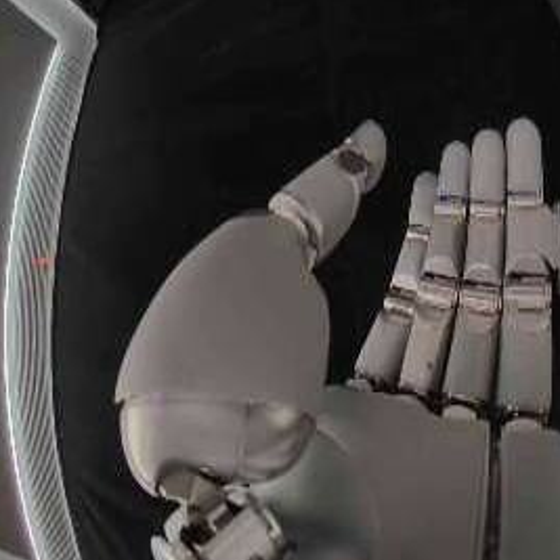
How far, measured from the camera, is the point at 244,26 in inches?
34.83

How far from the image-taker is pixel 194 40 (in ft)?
3.243

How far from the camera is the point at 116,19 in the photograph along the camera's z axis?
1331mm

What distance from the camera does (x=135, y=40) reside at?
46.67 inches

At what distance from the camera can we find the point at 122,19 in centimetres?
129.8
